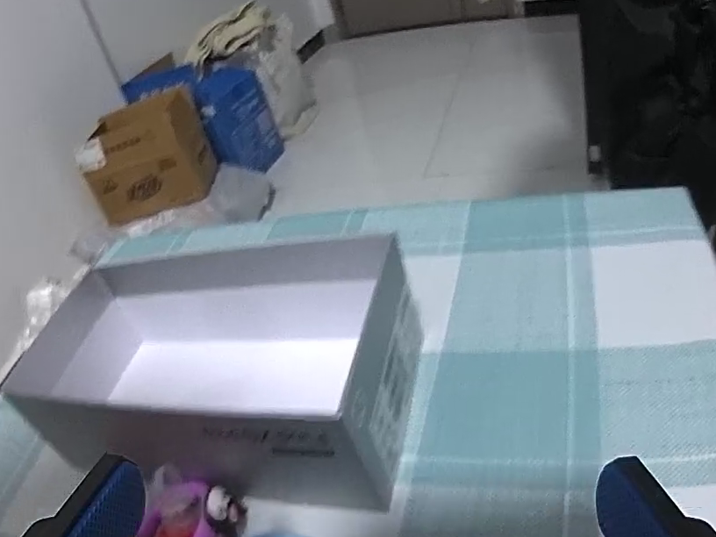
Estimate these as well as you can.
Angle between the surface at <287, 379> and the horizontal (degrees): 1°
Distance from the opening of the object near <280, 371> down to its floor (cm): 6.0 cm
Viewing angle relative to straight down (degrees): 55°
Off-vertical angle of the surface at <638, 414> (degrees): 90°
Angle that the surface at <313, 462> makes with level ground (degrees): 90°
